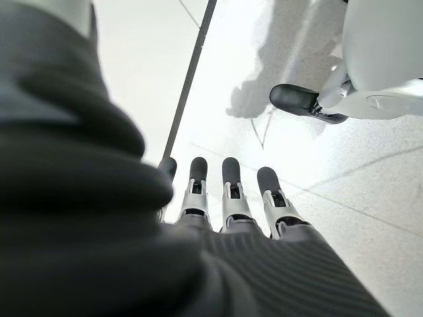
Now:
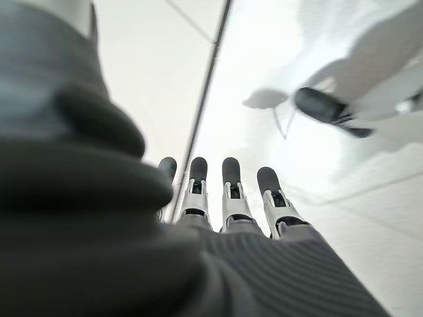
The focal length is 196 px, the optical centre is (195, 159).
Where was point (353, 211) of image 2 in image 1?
[328, 199]
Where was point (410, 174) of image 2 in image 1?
[380, 162]
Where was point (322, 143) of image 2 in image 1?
[299, 133]
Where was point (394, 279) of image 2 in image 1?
[368, 265]
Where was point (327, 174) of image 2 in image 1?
[304, 163]
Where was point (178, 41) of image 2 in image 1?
[161, 17]
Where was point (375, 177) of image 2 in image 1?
[348, 166]
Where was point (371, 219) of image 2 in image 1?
[344, 206]
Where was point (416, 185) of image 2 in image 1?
[385, 172]
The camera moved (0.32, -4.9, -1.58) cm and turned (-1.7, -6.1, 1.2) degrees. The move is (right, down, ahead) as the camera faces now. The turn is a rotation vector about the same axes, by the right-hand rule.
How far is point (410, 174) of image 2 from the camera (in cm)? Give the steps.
In image 1: (380, 162)
Lens distortion: too large to triangulate
Estimated depth ≈ 42.4 cm
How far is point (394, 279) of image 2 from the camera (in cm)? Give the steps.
In image 1: (368, 265)
Lens distortion: too large to triangulate
Estimated depth ≈ 45.7 cm
